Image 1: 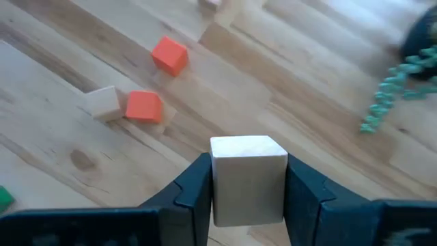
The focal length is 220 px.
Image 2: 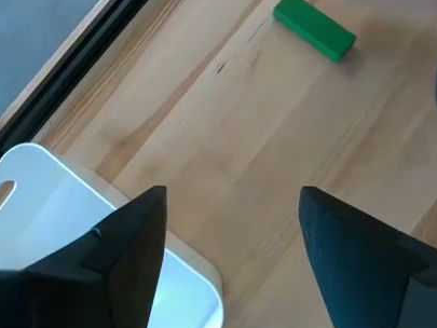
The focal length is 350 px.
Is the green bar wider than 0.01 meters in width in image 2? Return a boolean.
True
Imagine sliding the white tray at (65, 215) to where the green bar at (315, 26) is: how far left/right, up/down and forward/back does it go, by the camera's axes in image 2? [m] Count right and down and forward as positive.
(0.228, -0.170, -0.014)
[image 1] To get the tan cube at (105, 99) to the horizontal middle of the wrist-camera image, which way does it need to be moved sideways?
right
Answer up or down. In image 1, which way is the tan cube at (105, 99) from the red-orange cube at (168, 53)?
down
